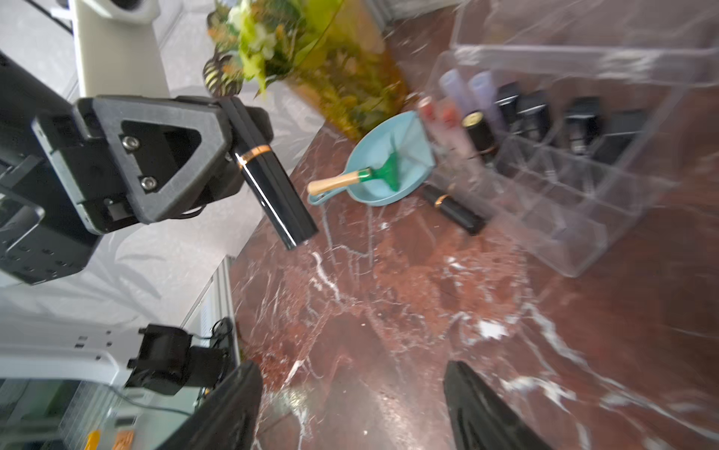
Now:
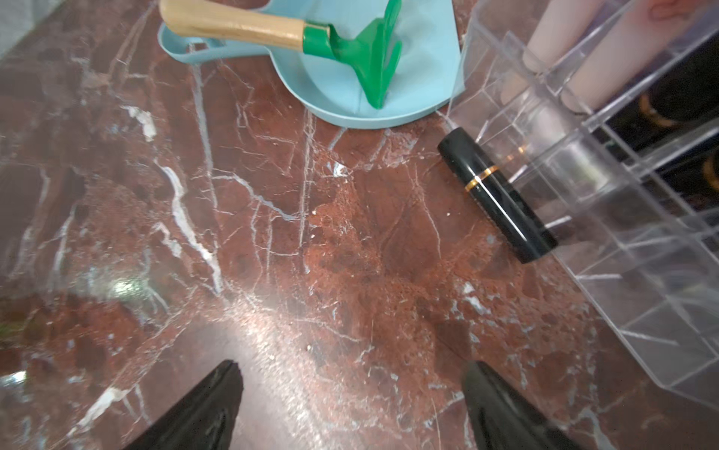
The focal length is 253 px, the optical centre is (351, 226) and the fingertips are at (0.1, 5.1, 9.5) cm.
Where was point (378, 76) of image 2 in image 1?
[394, 177]
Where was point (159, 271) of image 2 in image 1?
[313, 299]
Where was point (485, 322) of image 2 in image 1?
[463, 273]
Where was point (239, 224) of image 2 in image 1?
[344, 266]
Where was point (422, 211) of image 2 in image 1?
[424, 230]
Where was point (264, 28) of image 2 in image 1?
[343, 180]
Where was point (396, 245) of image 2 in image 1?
[414, 250]
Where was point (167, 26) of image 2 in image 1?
[310, 193]
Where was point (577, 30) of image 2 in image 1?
[464, 135]
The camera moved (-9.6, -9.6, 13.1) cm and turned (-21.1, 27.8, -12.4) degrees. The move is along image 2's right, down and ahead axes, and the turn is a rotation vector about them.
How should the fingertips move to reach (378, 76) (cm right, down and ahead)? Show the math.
In image 1: (394, 177)
Lens distortion: small
Without the rotation = (394, 177) rotated by (21.1, -27.8, 12.4) degrees = (288, 62)
Disparity in x = 288 − 378 = -90 px
Pixels from centre = 288 − 351 = -63 px
Depth = (focal length × move right − pixels from centre × move ahead) / disparity = (253 × (-9.6) − (-63) × 13.1) / (-90) = (-2428.8 − (-825.3)) / (-90) = -1603.5 / (-90) = 17.8 cm
Right of the camera ≈ 1.9 cm
Down from the camera ≈ -9.9 cm
Offset = (right, down, depth) − fingertips = (1.9, -9.9, 17.8) − (0.1, 5.1, 9.5) = (1.8, -15.0, 8.3) cm
Between the fingers? no
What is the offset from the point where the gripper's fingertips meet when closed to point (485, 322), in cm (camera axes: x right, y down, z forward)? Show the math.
In image 1: (463, 273)
Lens distortion: small
Without the rotation = (463, 273) rotated by (21.1, -27.8, 12.4) degrees = (331, 186)
Disparity in x = 331 − 485 = -154 px
Pixels from centre = 331 − 351 = -20 px
Depth = (focal length × move right − pixels from centre × move ahead) / disparity = (253 × (-9.6) − (-20) × 13.1) / (-154) = (-2428.8 − (-262)) / (-154) = -2166.8 / (-154) = 14.1 cm
Right of the camera ≈ 7.5 cm
Down from the camera ≈ 5.0 cm
Offset = (right, down, depth) − fingertips = (7.5, 5.0, 14.1) − (0.1, 5.1, 9.5) = (7.4, -0.1, 4.6) cm
Between the fingers? no
